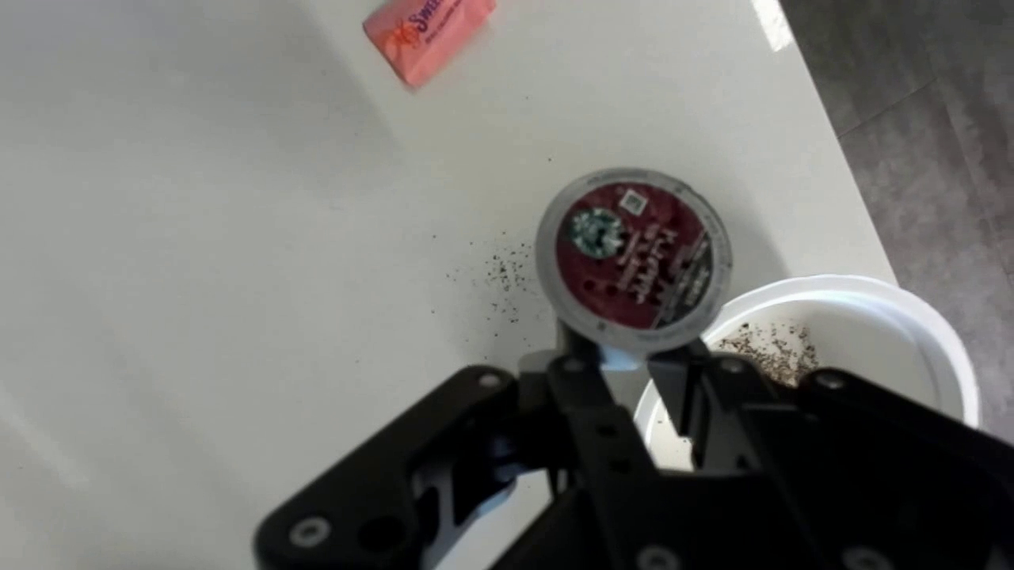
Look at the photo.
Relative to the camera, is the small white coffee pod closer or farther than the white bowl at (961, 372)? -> closer
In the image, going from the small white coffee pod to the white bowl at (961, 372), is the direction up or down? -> down
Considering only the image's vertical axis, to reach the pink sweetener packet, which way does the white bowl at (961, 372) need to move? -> up
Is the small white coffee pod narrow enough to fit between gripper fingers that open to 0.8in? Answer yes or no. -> no
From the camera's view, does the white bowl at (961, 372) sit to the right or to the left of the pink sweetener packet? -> right
